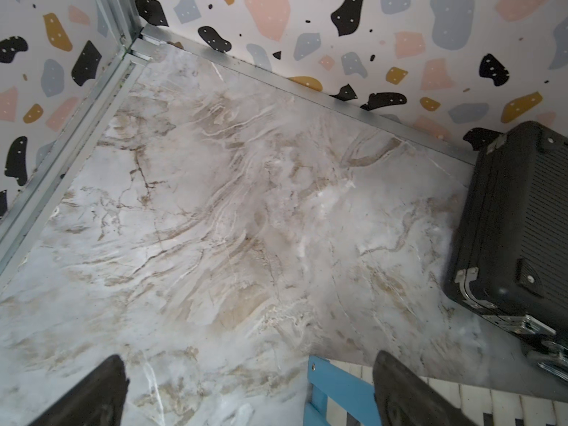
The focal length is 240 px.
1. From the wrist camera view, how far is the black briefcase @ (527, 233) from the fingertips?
Around 29 cm.
